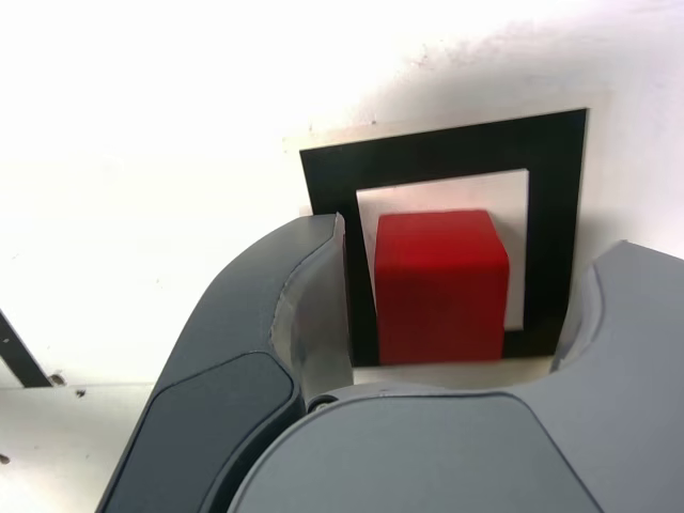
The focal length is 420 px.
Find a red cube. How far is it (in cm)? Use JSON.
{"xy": [440, 261], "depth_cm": 12.3}
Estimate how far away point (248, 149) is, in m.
0.153
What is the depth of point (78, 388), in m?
0.231
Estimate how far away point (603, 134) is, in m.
0.137
